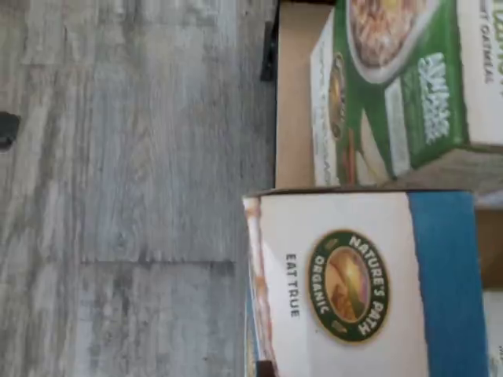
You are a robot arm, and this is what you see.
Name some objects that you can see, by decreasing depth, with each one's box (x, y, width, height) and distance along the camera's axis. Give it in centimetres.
1. black plastic part: [260, 2, 20, 80], 43.2 cm
2. black plastic part: [0, 112, 20, 39], 42.8 cm
3. brown cardboard box: [276, 2, 227, 285], 37.3 cm
4. green oatmeal box: [310, 0, 193, 207], 18.1 cm

